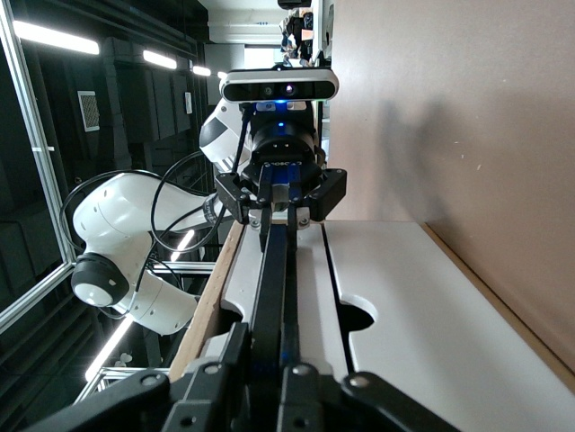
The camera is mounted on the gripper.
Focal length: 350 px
depth reading for the bar at (x=269, y=297) (millimetres) = 174
depth reading for the point at (x=560, y=174) (millimetres) = 183
depth reading for the point at (x=461, y=254) (millimetres) = 288
depth reading for the point at (x=380, y=103) (millimetres) = 564
